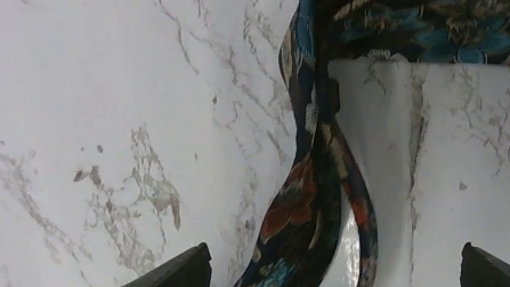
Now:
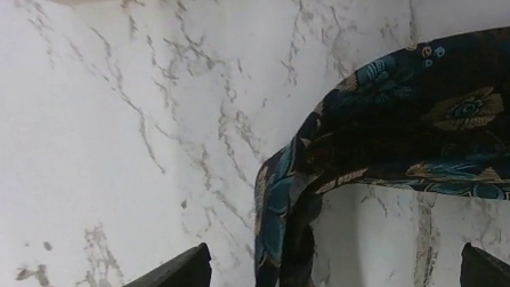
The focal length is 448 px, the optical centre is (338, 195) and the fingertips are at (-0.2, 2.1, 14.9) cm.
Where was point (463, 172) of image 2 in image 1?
[449, 37]
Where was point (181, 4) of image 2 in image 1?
out of view
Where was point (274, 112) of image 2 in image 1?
[289, 12]
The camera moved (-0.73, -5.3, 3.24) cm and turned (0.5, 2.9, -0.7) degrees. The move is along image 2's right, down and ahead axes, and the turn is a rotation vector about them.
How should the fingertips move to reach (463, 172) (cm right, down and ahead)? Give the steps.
Same point in image 1: (449, 37)
Lens distortion: small
Without the rotation = (449, 37) rotated by (-0.5, -2.9, 0.7) degrees = (427, 44)
Shift in y = 44 - 172 = -128 px
Pixels from centre = 44 - 195 = -151 px
Depth = (focal length * move down - pixels from centre * move ahead) / shift = (448 * (-5.3) - (-151) * 3.24) / (-128) = (-2374.4 - (-489.24)) / (-128) = -1885.16 / (-128) = 14.7 cm
Right of the camera = (x - centre x) * depth / focal length = (463 - 338) * 14.7 / 448 = 4.1 cm
Down from the camera = (y - centre y) * depth / focal length = (172 - 195) * 14.7 / 448 = -0.8 cm
From the fingertips = (right, down, depth) - fingertips = (4.1, -0.8, 14.7) - (-0.2, 2.1, 14.9) = (4.3, -2.9, -0.2) cm
Between the fingers? no
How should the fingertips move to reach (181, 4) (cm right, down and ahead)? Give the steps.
Same point in image 1: out of view, so can't triangulate
Estimated depth ≈ 18.1 cm
Right of the camera = (x - centre x) * depth / focal length = (181 - 338) * 18.1 / 448 = -6.3 cm
Down from the camera = (y - centre y) * depth / focal length = (4 - 195) * 18.1 / 448 = -7.7 cm
From the fingertips = (right, down, depth) - fingertips = (-6.3, -7.7, 18.1) - (-0.2, 2.1, 14.9) = (-6.1, -9.8, 3.2) cm
Between the fingers? no
